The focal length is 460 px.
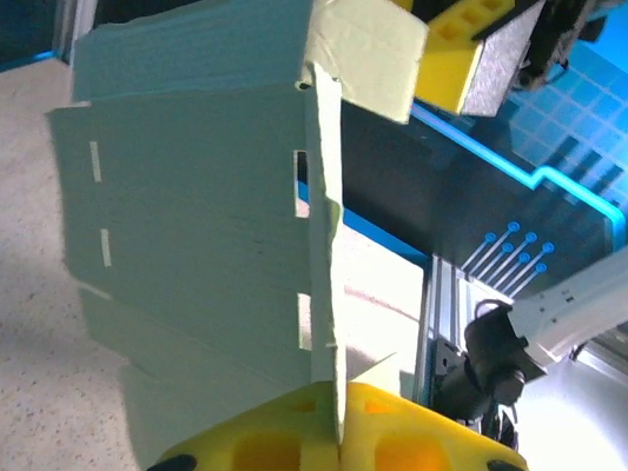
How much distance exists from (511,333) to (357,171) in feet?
1.327

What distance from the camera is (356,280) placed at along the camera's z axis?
0.685 meters

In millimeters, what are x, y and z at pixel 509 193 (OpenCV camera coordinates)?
(324, -69, 745)

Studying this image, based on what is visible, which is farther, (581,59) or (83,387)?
(581,59)

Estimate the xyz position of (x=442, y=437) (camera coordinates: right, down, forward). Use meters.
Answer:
(0.019, 0.030, 0.067)

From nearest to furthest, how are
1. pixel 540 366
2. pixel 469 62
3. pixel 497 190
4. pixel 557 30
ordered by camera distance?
pixel 469 62
pixel 557 30
pixel 540 366
pixel 497 190

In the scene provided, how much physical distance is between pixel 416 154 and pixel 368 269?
0.682 feet

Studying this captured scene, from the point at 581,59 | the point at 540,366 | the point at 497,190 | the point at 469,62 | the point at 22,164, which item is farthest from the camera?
the point at 497,190

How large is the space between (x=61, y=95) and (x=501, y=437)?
785mm

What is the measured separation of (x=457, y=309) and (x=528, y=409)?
18.2cm

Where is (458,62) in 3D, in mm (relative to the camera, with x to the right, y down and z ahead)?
(61, -72, 190)

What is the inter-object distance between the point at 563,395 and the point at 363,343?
370mm

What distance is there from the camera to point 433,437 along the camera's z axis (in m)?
0.068

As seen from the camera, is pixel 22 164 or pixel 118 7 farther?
pixel 118 7

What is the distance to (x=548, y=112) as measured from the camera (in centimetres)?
66.4

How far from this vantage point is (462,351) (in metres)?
0.657

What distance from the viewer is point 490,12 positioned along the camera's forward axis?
0.191 metres

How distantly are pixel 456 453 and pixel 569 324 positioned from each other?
472mm

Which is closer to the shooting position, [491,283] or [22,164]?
[22,164]

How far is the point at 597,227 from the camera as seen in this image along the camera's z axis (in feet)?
2.394

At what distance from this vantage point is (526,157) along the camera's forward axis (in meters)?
0.707

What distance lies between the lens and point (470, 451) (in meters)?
0.063

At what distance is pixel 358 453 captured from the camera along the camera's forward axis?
63 mm
